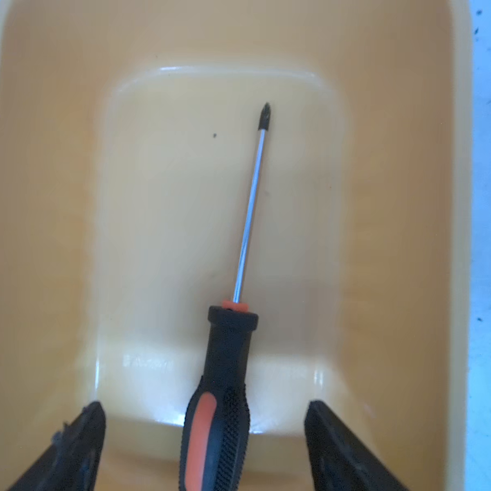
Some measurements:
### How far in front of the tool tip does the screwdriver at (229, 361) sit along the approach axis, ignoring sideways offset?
3.6 centimetres.

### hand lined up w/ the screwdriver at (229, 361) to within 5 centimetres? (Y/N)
Y.

